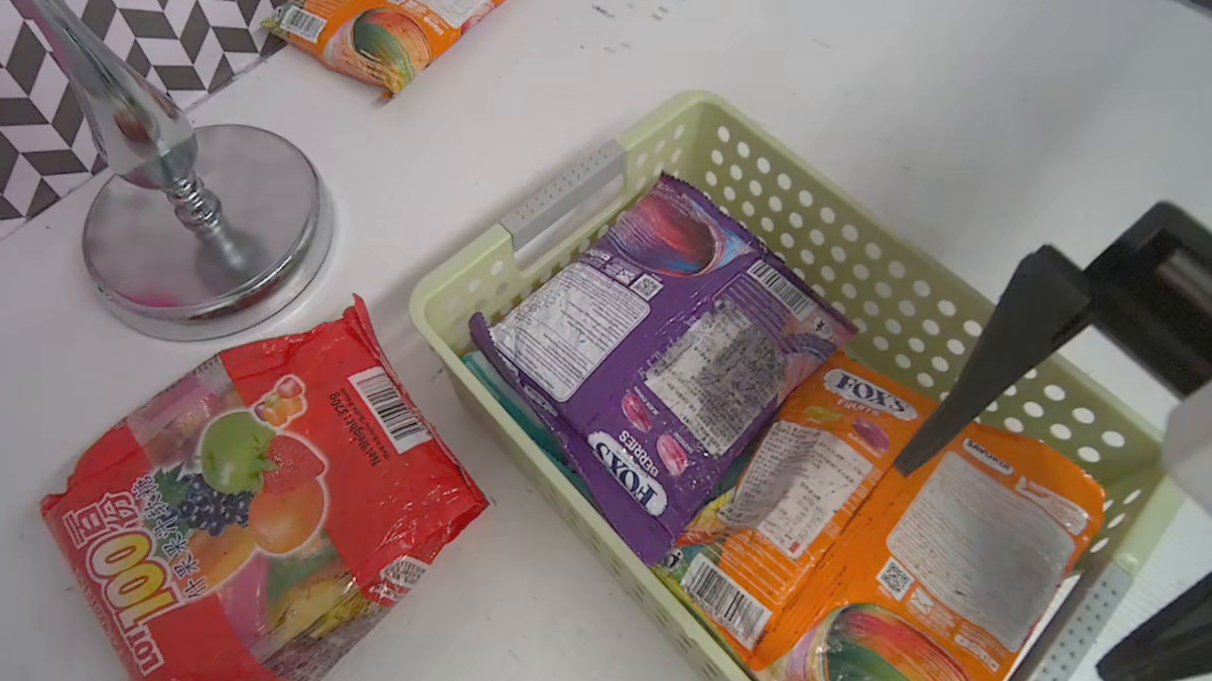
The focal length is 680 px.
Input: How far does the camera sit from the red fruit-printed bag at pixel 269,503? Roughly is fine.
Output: approximately 31 centimeters
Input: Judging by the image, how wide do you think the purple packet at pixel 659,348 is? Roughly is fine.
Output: approximately 15 centimeters
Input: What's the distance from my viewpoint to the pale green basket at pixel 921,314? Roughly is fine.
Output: approximately 35 centimeters
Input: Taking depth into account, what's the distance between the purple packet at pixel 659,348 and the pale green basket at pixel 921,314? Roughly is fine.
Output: approximately 14 centimeters
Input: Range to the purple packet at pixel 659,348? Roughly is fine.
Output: approximately 32 centimeters
